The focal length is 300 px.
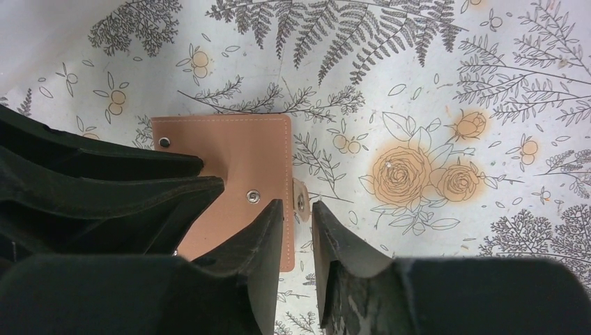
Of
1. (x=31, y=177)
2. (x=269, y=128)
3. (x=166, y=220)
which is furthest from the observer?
(x=269, y=128)

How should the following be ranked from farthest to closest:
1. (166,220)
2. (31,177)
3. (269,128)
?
(269,128) → (166,220) → (31,177)

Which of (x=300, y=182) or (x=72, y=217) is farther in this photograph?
(x=300, y=182)

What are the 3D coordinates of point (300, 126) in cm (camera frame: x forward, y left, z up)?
(20.1, -0.2, 2.9)

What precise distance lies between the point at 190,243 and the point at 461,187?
7.53 inches

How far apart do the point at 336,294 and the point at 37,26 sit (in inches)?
7.97

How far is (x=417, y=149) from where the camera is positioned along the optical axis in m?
0.203

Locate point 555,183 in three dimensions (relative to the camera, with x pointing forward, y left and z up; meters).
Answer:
(0.207, -0.179, -0.009)

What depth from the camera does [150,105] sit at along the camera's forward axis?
199 mm

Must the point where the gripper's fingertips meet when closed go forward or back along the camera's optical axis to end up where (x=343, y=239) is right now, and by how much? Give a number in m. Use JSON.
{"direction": "back", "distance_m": 0.056}

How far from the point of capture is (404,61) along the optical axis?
0.192 metres

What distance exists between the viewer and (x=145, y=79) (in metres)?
0.196

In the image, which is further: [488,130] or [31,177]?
[488,130]

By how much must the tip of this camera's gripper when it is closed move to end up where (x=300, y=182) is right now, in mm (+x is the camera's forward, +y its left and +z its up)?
(55, -2, 10)

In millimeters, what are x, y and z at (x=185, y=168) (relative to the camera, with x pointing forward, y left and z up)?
(183, 68, 1)

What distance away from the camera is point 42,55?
7.00 inches

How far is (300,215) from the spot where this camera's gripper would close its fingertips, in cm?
6.3

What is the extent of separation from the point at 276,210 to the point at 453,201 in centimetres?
14.3

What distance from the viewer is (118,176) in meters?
0.147

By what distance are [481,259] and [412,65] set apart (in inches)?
7.27

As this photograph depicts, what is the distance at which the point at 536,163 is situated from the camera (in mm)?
205

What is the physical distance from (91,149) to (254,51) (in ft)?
0.361

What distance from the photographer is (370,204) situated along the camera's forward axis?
21.1cm

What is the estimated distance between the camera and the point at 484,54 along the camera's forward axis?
19.1cm

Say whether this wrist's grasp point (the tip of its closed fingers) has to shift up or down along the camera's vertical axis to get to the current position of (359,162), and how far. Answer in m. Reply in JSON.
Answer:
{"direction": "up", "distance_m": 0.024}

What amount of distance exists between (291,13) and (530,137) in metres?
0.178

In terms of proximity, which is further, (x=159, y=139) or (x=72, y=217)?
(x=159, y=139)
